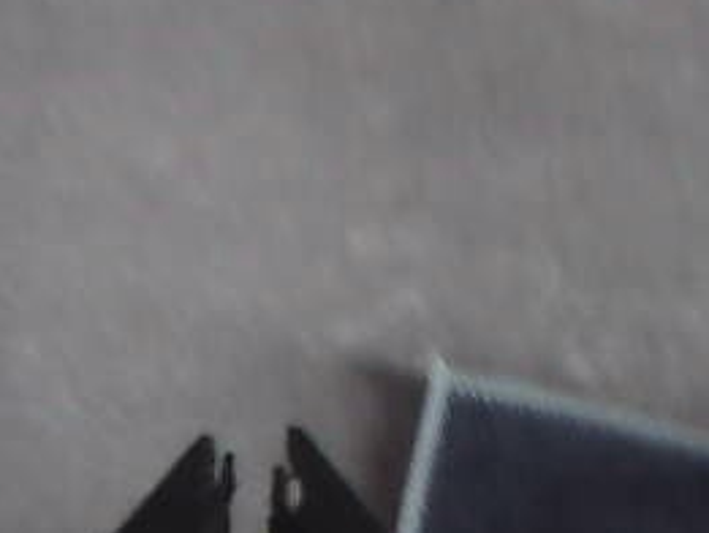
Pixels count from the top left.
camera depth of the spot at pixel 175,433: 331 mm
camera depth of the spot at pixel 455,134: 427 mm
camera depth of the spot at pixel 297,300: 368 mm
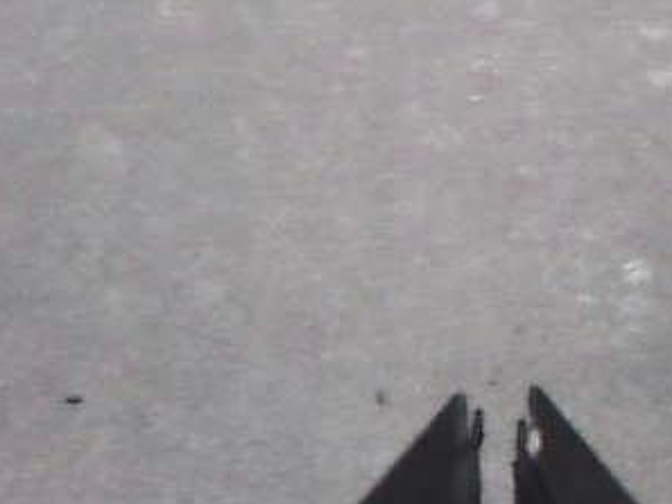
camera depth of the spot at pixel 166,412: 263 mm
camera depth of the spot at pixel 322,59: 382 mm
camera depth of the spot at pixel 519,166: 331 mm
